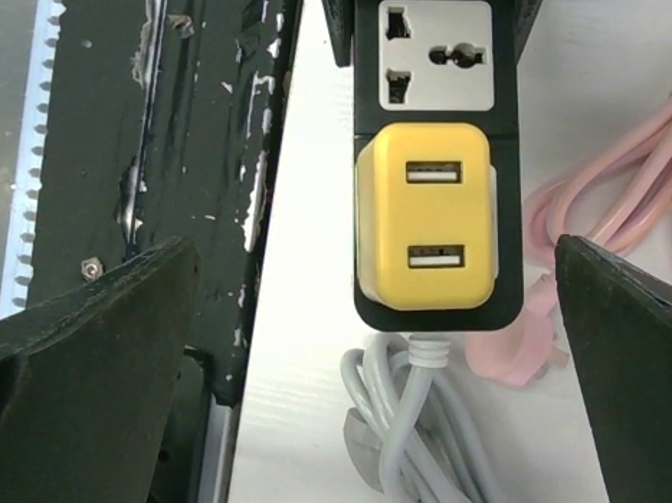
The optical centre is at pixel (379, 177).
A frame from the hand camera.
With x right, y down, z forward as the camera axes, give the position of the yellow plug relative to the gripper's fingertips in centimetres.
[1.1, -0.6, -1.8]
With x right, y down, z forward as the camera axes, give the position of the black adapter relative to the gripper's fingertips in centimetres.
[1.8, -4.4, 3.2]
